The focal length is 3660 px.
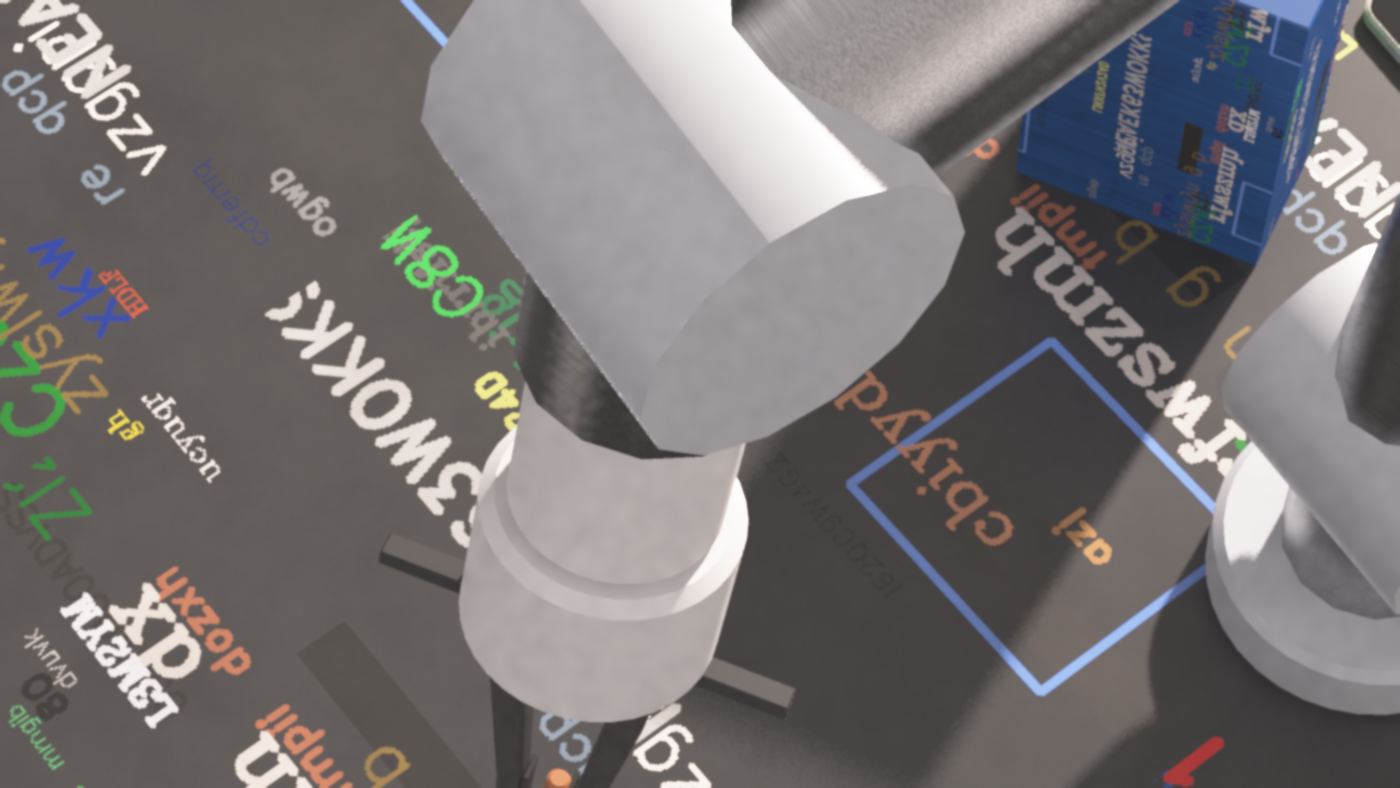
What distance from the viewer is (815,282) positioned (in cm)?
88.3

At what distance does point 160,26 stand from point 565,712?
2.102 ft

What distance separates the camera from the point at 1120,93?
57.83 inches

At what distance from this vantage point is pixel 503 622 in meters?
1.025

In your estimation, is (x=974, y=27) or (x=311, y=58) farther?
(x=311, y=58)

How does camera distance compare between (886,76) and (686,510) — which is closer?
(886,76)

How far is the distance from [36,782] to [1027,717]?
1.266ft

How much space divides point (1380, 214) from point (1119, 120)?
0.133m

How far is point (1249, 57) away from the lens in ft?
4.624

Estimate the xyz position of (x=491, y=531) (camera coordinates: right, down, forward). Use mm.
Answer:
(-58, 38, 1013)

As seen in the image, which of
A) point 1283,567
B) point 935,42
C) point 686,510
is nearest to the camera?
point 935,42

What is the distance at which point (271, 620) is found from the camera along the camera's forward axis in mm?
1454

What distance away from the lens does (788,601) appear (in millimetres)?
1454

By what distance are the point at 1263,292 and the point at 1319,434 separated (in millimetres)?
208

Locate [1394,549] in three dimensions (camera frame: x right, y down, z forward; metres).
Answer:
(0.247, 0.055, 1.306)

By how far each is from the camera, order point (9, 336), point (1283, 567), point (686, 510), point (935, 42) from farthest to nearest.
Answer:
point (9, 336) → point (1283, 567) → point (686, 510) → point (935, 42)

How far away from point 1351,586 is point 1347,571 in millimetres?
11

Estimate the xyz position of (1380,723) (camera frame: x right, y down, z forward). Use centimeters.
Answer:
(26.5, 12.8, 142.4)

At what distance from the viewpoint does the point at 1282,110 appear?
4.685 feet

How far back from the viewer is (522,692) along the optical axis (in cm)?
104.0

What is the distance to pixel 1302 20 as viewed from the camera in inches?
54.33

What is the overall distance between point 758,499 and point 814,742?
10.9 centimetres

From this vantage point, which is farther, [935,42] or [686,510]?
[686,510]
